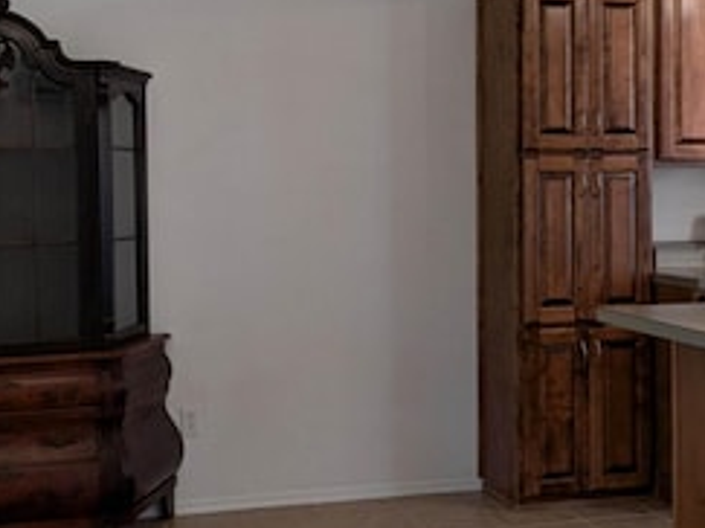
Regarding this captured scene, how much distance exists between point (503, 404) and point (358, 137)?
1182mm

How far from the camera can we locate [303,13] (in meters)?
3.90

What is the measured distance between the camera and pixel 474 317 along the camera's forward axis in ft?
14.0

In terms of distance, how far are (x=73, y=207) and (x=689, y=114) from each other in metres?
2.56

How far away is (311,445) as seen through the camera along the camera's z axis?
4.05 m

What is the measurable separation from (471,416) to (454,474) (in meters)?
0.24

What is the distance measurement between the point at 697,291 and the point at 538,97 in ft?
3.19

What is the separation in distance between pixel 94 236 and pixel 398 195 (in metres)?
1.34

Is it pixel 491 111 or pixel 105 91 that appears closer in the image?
pixel 105 91

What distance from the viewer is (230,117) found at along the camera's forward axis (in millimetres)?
3807

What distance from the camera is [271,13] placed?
12.6ft

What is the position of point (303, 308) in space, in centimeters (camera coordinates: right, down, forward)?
(-20, 17, 399)

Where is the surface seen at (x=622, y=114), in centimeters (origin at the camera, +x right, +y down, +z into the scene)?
(102, -59, 410)

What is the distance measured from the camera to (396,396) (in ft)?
13.7

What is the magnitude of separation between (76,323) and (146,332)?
13.1 inches

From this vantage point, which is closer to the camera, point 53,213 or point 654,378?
point 53,213

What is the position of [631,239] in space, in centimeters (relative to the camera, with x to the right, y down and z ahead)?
(105, -11, 416)

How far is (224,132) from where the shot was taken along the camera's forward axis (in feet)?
12.5

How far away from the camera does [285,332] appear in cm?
397

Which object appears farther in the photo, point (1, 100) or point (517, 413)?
point (517, 413)

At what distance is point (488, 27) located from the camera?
409cm
